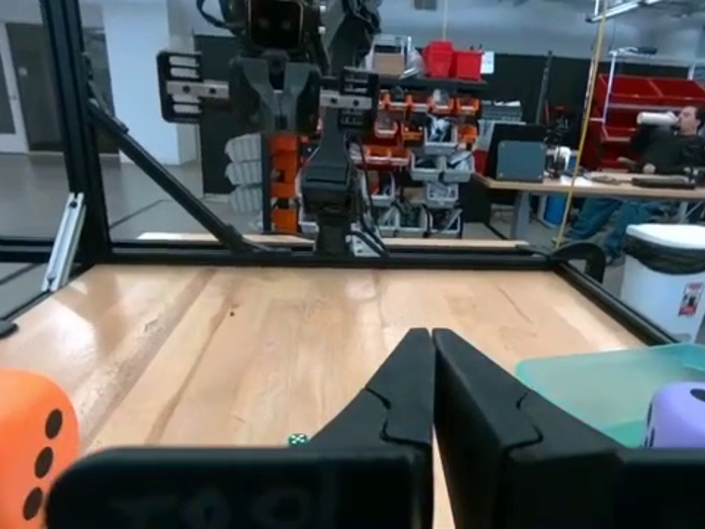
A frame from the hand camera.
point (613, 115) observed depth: 388.2 cm
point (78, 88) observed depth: 65.4 cm
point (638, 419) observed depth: 35.1 cm
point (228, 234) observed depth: 74.0 cm
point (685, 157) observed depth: 263.3 cm
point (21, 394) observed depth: 28.7 cm
